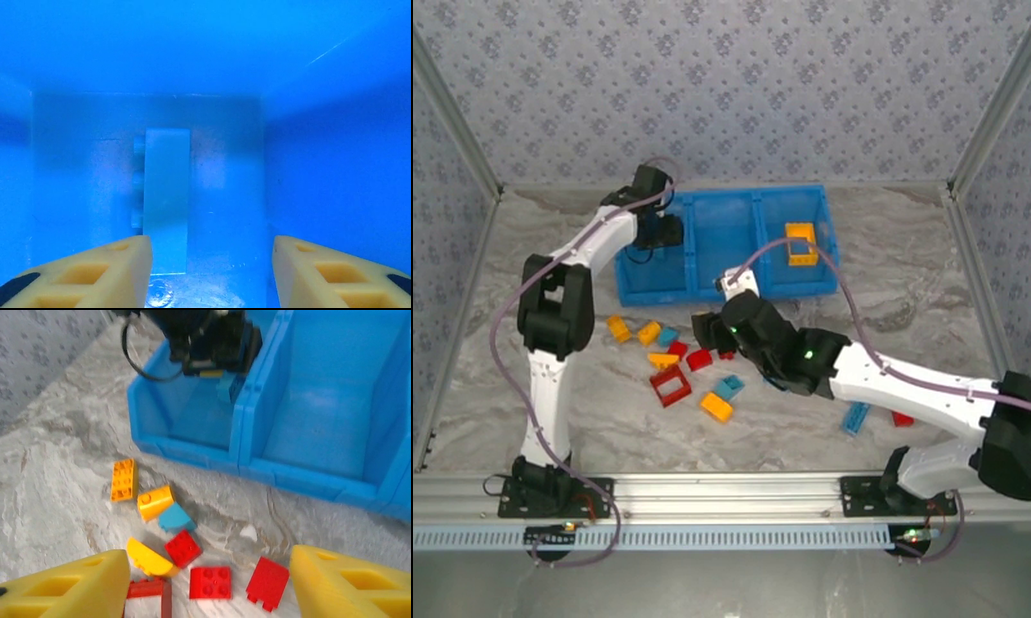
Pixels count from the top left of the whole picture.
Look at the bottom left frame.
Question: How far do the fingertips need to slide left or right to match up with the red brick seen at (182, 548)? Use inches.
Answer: 1.1 in left or so.

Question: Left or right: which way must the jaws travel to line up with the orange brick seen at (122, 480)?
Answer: It's left for the orange brick seen at (122, 480).

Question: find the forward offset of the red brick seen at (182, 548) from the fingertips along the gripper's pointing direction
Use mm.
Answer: 149 mm from the fingertips.

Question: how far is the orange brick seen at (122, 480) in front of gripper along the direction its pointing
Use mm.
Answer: 240 mm in the pointing direction.

